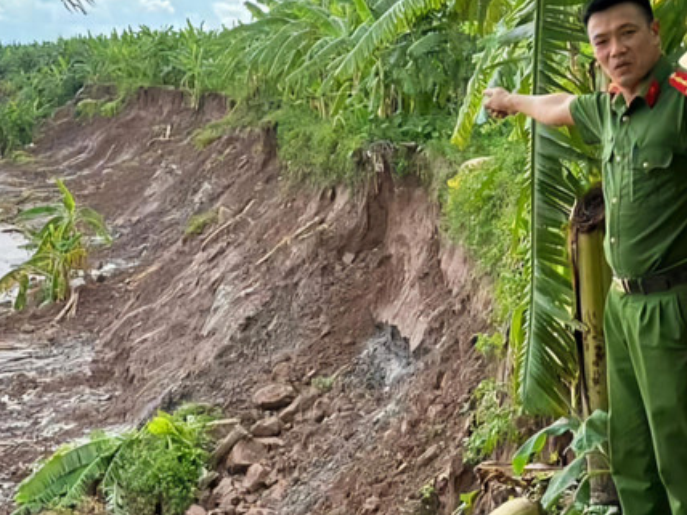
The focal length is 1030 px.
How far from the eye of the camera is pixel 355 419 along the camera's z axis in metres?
7.42

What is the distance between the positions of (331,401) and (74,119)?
17.6m

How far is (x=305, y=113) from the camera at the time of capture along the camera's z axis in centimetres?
1122

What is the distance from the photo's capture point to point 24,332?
41.9 ft

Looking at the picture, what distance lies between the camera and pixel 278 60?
34.1 ft

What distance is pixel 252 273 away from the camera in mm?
10294

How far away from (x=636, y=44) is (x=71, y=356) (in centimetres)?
994

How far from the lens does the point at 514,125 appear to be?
610cm

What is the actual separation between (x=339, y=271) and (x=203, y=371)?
5.14 ft

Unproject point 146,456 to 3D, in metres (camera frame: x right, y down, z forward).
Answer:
(-1.49, 1.51, 7.73)

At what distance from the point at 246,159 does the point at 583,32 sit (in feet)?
33.2

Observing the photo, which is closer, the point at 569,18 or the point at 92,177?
the point at 569,18

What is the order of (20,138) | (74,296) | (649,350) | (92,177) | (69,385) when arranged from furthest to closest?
(20,138), (92,177), (74,296), (69,385), (649,350)

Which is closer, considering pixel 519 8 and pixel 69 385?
pixel 519 8

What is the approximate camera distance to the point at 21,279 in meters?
13.1

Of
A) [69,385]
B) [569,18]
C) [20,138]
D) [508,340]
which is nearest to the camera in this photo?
[569,18]

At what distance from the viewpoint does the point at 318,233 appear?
31.2 ft

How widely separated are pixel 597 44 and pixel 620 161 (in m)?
0.31

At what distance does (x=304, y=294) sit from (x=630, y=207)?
6.60 metres

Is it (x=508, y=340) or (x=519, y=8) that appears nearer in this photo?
(x=519, y=8)

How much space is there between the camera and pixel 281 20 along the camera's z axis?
1052 cm

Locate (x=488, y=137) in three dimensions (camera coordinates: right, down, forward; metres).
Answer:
(0.99, -0.81, 7.12)

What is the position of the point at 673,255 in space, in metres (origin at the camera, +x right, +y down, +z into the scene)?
(0.86, 0.00, 2.68)
